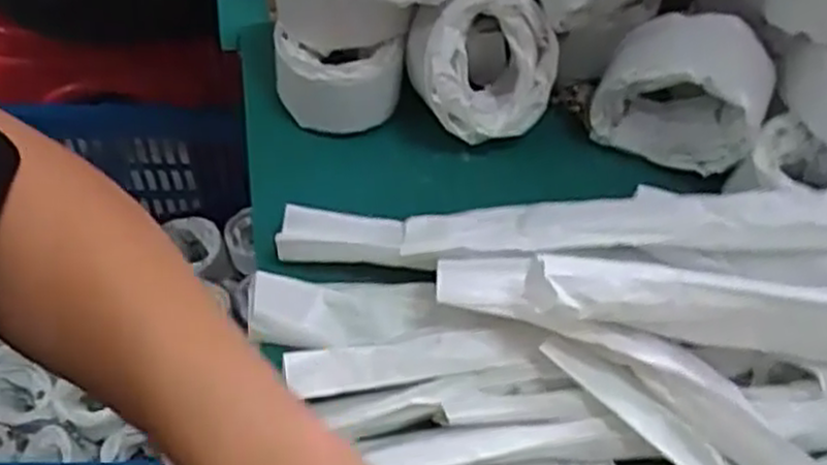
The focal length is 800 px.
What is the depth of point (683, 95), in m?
0.478
